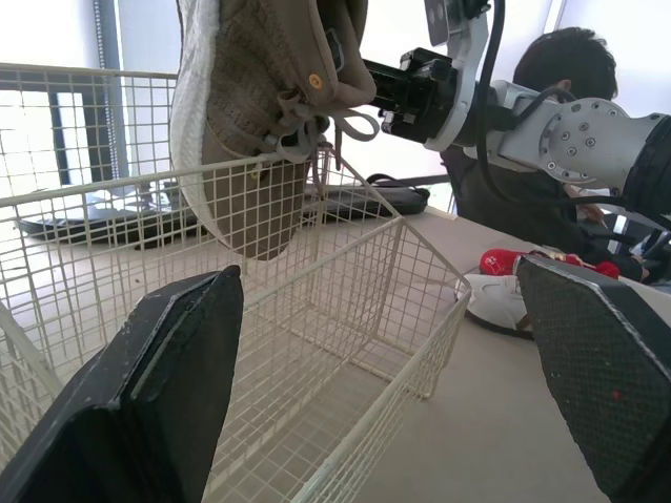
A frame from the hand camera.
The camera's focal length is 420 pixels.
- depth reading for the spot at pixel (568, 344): 7.9 cm
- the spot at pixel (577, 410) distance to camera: 7.6 cm
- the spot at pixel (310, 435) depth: 28.3 cm
